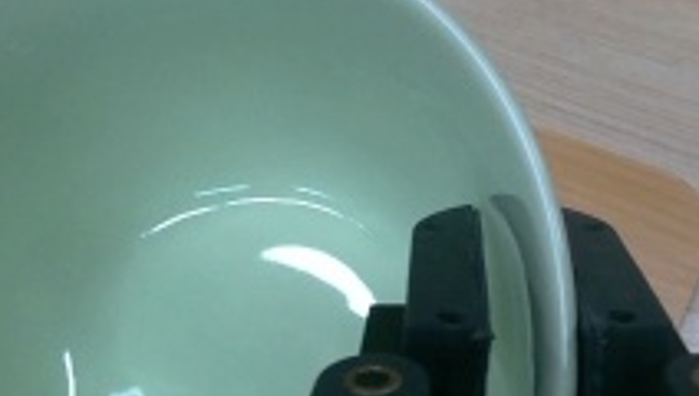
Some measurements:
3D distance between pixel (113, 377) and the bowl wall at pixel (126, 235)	1.3 in.
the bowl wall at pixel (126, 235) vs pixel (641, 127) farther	The bowl wall at pixel (126, 235).
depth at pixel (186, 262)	6.8 in.
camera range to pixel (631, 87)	5.8 in.
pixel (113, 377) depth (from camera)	6.7 in.
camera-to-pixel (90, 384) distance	6.7 in.
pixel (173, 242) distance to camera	6.9 in.
